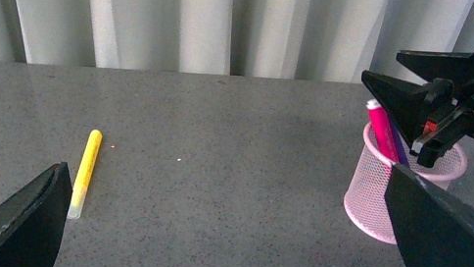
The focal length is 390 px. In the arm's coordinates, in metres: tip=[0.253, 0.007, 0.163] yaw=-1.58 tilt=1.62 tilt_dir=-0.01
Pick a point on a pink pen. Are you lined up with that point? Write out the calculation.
Pink pen: at (379, 120)
Where the gripper would land if lowered vertically: below the picture
Gap right in the picture ≈ 0.163 m
Gap up in the picture ≈ 0.217 m
Picture right, in the arm's axes = (cos(yaw), sin(yaw)) = (cos(-1.58), sin(-1.58)) = (-0.009, -1.000)
Picture up, in the arm's axes = (-sin(yaw), cos(yaw)) = (1.000, -0.009)
Move = gap right × picture right + gap up × picture up = 0.163 × (-0.009, -1.000) + 0.217 × (1.000, -0.009) = (0.216, -0.165) m
Goal = tip + move = (0.253, 0.007) + (0.216, -0.165) = (0.469, -0.158) m
Distance to move = √(0.216² + (-0.165)²) = 0.272 m
Lined up (within 0.02 m)? 0.272 ≥ 0.02, so no
